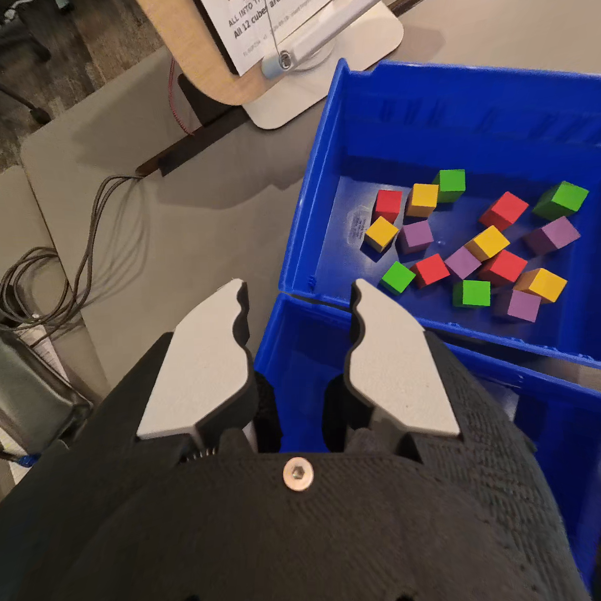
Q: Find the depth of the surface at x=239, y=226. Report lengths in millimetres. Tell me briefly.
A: From the viewpoint of this photo, the surface at x=239, y=226 is 327 mm away.
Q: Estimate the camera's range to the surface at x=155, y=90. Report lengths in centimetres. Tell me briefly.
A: The z-distance from the camera to the surface at x=155, y=90 is 37.1 cm.
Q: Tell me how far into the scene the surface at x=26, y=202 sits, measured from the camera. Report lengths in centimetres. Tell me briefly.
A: The surface at x=26, y=202 is at a depth of 40.9 cm.
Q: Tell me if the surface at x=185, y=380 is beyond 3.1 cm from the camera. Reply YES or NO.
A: YES.
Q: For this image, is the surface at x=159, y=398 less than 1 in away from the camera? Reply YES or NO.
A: NO.
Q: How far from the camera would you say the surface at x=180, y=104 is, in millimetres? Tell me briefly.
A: The surface at x=180, y=104 sits 362 mm from the camera.
